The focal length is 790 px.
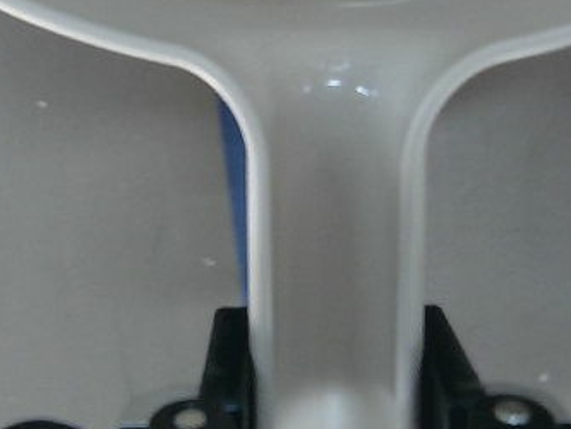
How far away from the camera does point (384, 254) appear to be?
141mm

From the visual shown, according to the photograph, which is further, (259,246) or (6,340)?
(6,340)

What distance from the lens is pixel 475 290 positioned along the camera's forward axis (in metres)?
0.246

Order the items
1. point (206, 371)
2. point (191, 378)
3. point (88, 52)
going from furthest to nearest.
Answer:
point (191, 378)
point (88, 52)
point (206, 371)

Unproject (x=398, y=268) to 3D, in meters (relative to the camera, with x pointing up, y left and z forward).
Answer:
(-0.009, -0.020, 0.141)

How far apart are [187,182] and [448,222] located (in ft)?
0.264

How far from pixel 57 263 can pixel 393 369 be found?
0.147 metres

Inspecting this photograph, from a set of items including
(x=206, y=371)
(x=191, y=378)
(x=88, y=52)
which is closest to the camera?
(x=206, y=371)

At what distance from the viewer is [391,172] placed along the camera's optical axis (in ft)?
0.458

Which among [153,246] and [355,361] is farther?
[153,246]

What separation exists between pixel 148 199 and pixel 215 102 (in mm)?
38

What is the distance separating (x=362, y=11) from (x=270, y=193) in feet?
0.136

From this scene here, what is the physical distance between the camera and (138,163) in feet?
0.802

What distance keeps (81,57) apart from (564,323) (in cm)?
16.8

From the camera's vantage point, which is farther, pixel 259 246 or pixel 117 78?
pixel 117 78

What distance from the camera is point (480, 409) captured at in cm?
11.0

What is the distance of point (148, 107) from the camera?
241 millimetres

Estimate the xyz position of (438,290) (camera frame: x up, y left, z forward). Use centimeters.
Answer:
(-2.3, -4.7, 24.7)

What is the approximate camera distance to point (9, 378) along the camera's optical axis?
0.267 m

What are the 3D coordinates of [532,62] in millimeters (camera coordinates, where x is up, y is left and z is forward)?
(44, -72, 230)

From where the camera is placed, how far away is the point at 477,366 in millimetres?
252

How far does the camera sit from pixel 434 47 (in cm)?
13.9

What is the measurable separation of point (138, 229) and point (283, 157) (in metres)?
0.119
